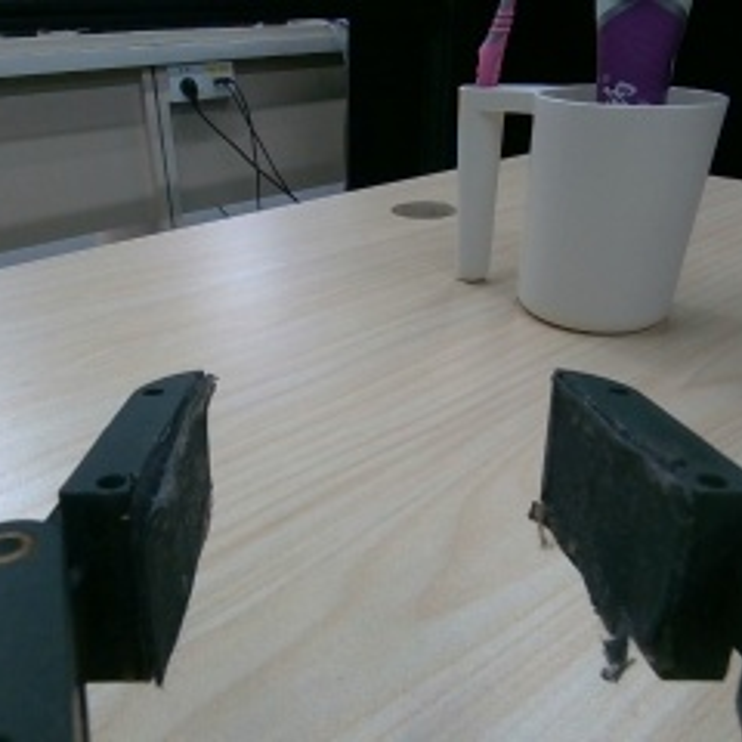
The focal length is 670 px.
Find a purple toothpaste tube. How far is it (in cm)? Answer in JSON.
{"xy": [635, 54], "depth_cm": 26.8}
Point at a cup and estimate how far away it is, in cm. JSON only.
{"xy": [616, 156], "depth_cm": 26.1}
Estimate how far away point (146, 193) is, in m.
1.58
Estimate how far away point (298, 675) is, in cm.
15.5
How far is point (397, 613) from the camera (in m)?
0.17
